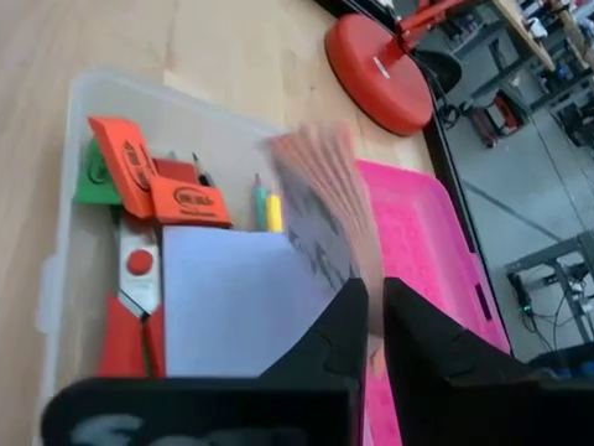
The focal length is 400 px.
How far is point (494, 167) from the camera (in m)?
3.186
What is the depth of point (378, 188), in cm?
31.7
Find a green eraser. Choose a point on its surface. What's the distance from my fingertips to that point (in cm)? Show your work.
Where the fingertips would meet: at (371, 292), depth ≈ 10.9 cm
Green eraser: at (98, 192), depth ≈ 17.3 cm
Forward = object depth − fingertip depth = 17.3 − 10.9 = 6.4 cm
Right of the fingertips ≈ -11.2 cm
Down from the fingertips ≈ -3.2 cm
Total distance = √(forward² + right² + down²) = √(6.4² + (-11.2)² + (-3.2)²) = 13.3 cm
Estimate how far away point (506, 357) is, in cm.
6.4
